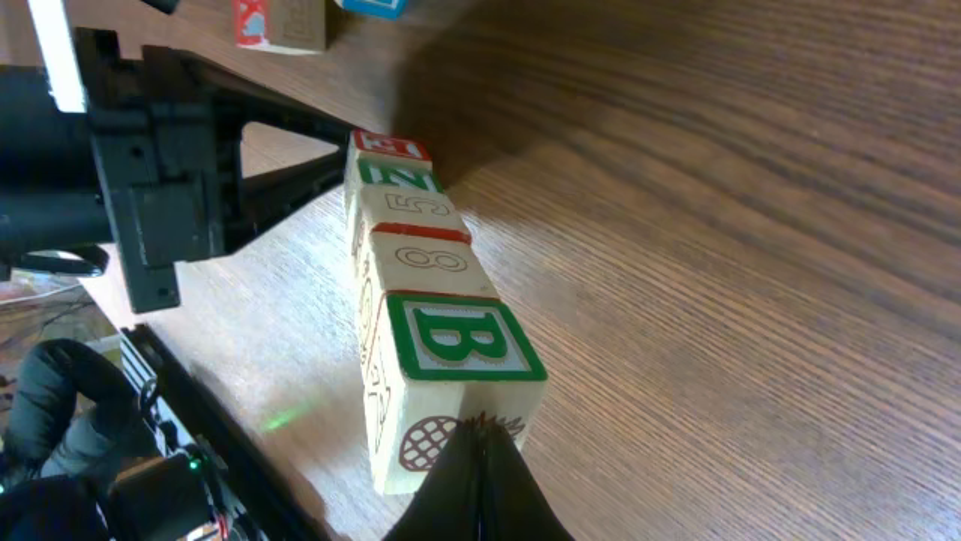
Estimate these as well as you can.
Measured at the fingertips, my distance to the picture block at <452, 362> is 2 cm.
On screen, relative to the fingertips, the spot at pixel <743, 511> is lower.
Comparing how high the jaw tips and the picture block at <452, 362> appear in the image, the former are lower.
